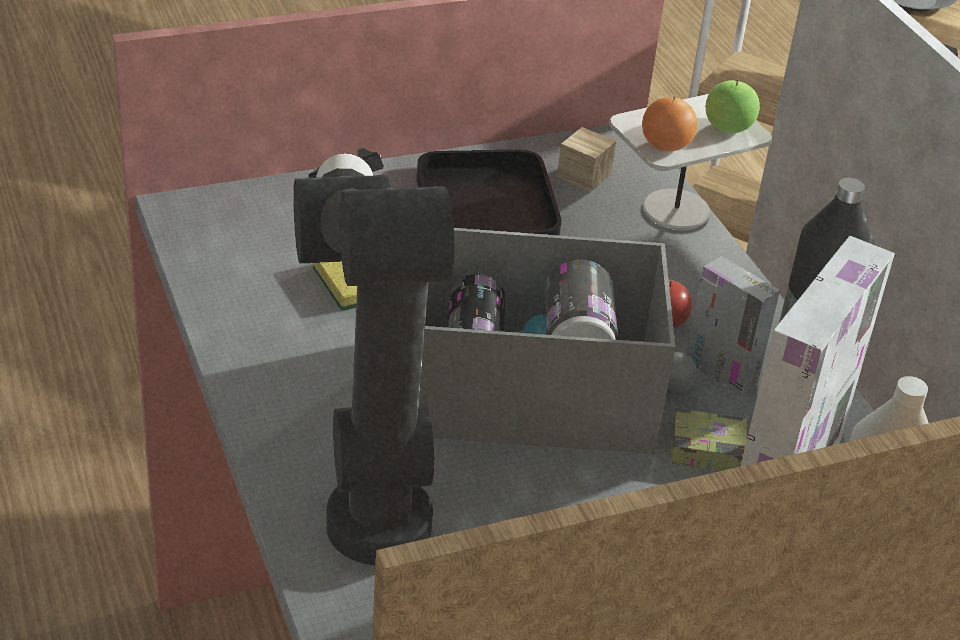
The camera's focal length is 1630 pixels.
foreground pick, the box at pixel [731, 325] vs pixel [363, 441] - Pixel [363, 441].
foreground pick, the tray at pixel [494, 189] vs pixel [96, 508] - The tray at pixel [494, 189].
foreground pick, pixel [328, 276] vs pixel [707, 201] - Pixel [328, 276].
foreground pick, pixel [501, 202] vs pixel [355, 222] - Pixel [355, 222].
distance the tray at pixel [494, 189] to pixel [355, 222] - 0.9 m.
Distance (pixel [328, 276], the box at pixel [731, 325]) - 0.5 m.
